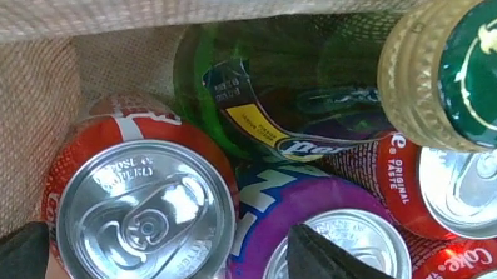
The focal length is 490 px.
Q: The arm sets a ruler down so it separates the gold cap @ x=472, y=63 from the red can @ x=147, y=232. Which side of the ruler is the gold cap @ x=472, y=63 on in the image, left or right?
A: right
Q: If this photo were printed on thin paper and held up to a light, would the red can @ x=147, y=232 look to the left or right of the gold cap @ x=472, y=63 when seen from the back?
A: right
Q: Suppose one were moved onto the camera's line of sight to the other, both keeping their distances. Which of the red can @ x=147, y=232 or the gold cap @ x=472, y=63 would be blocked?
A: the red can
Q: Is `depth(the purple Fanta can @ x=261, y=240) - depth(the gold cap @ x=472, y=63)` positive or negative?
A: positive
